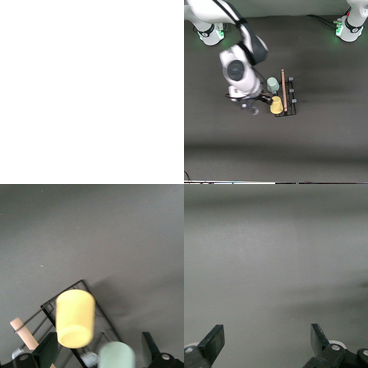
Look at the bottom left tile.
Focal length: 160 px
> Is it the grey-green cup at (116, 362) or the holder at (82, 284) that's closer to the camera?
The grey-green cup, by the look of it.
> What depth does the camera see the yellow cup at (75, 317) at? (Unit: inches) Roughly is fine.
Estimated at 10 inches.
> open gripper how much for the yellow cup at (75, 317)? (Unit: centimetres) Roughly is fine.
Around 7 centimetres, I'd say.
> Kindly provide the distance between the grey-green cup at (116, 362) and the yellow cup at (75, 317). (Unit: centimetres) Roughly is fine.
That's roughly 12 centimetres.
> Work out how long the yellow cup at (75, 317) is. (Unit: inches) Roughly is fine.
Roughly 4 inches.
